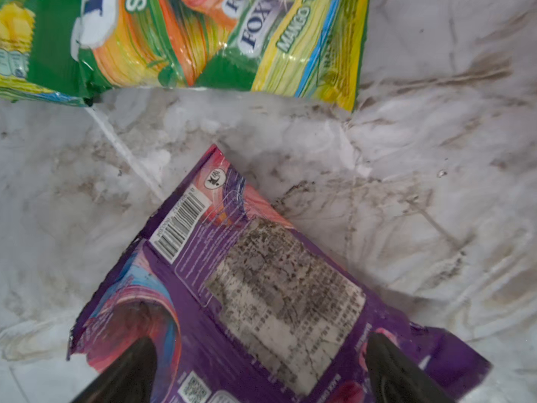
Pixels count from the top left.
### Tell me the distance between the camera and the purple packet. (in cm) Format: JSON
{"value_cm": 10.6}

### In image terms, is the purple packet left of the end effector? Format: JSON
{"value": false}

